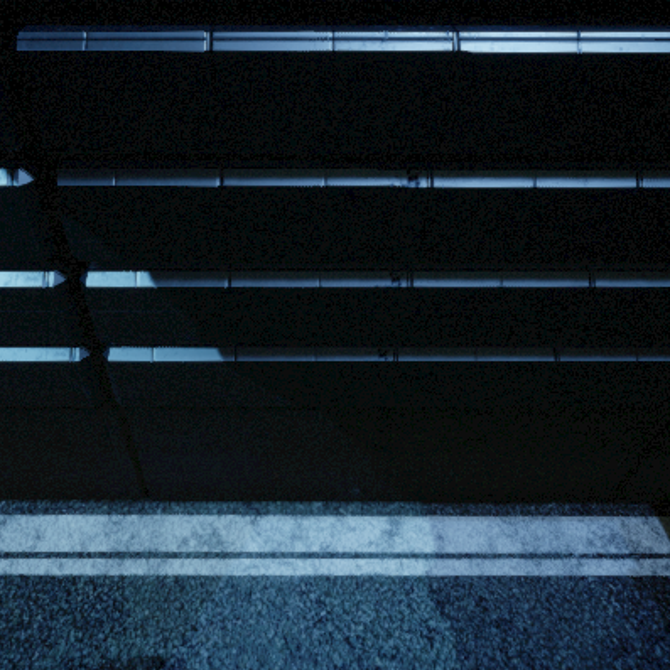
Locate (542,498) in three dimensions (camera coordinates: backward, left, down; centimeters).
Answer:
(-766, -262, 202)

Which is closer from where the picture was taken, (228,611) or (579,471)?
(228,611)

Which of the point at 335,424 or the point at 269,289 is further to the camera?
the point at 335,424

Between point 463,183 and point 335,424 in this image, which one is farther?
point 335,424

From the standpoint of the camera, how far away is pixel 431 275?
179 inches

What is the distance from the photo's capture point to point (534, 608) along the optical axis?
6.88 metres

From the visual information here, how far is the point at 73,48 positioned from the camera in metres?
2.91

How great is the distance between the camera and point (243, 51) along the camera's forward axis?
9.91 feet

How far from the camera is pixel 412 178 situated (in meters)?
3.82

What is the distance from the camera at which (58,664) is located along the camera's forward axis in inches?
236

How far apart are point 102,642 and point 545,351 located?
18.2 feet

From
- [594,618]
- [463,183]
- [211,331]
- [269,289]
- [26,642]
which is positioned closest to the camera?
[463,183]

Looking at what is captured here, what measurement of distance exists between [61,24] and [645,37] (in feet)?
11.9

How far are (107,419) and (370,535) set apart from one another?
356 centimetres

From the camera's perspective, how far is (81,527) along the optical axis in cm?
695

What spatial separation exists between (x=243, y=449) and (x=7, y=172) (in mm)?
4032

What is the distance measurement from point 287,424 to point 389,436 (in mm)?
1171

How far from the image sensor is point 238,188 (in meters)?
3.70

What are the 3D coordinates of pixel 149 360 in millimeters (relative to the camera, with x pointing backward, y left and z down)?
(-4954, 1739, 212)

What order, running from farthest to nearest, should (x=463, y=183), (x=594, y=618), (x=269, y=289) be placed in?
(x=594, y=618), (x=269, y=289), (x=463, y=183)

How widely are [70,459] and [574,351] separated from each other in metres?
5.64

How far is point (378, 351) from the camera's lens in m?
5.17

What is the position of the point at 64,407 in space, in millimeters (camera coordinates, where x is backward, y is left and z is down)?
(-5712, 2917, 754)
